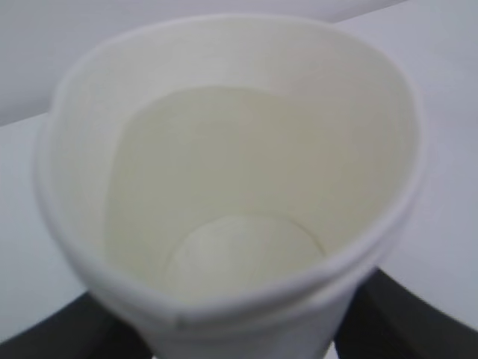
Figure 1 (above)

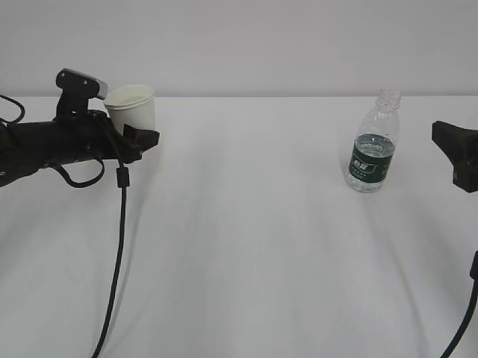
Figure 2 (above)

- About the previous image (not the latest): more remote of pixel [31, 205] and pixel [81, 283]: Pixel [31, 205].
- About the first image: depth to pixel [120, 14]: 32.3 centimetres.
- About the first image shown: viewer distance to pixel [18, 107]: 32.9 centimetres.
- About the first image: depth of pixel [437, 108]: 33.3 centimetres.
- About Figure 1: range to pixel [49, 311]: 19.8 centimetres.
